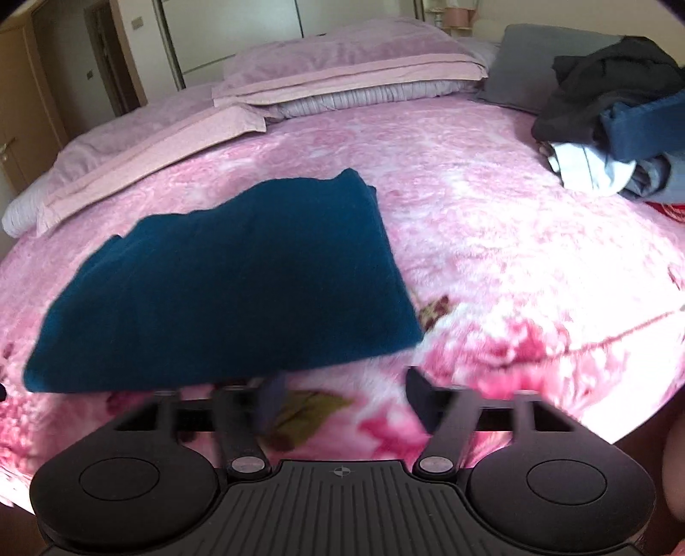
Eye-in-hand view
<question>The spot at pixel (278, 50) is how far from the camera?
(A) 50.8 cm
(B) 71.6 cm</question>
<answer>(B)</answer>
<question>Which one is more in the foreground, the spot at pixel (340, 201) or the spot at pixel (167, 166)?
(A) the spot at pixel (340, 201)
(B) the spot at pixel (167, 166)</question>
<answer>(A)</answer>
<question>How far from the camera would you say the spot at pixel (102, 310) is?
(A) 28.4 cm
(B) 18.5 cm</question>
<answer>(A)</answer>
